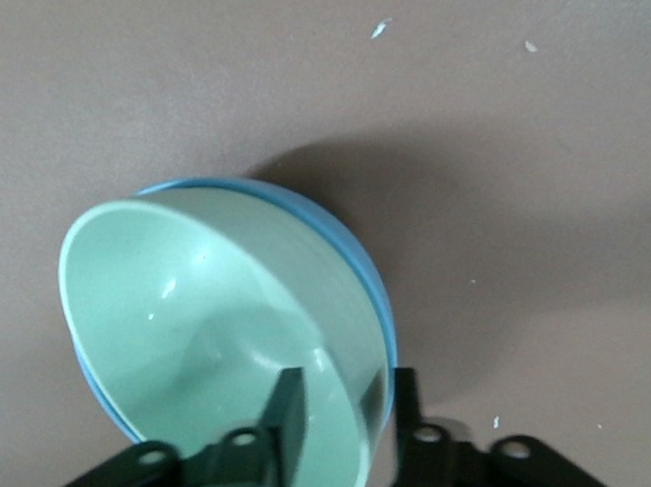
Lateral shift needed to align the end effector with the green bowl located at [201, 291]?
left: 0.065 meters
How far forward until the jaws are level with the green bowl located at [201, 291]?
0.054 meters
